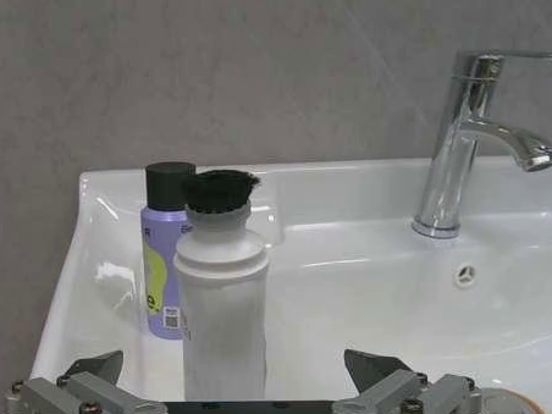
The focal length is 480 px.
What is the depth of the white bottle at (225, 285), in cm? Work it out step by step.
Real size ≈ 3.5 cm
Edges: (181, 285), (265, 285)
Apparent size = 265 - 181 = 84 px
Distance = focal length * real size / apparent size = 480 * 3.5 / 84 = 20.0 cm
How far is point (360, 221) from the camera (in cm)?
56.4
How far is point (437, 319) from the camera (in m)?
0.508
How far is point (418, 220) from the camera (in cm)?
54.6
